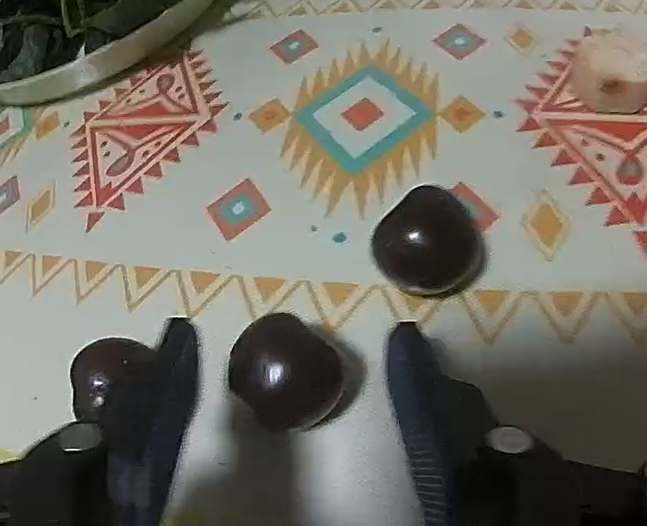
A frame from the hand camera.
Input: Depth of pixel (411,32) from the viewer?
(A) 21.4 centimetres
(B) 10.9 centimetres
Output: (A) 21.4 centimetres
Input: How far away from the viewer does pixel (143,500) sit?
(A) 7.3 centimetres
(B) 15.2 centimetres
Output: (A) 7.3 centimetres
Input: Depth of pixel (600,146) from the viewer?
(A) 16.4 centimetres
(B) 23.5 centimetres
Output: (A) 16.4 centimetres
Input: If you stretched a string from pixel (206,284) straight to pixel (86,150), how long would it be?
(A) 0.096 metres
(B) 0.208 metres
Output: (A) 0.096 metres
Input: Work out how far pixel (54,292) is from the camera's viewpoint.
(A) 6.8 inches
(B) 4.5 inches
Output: (A) 6.8 inches
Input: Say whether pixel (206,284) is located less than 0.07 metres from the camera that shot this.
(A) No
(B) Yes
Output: (A) No
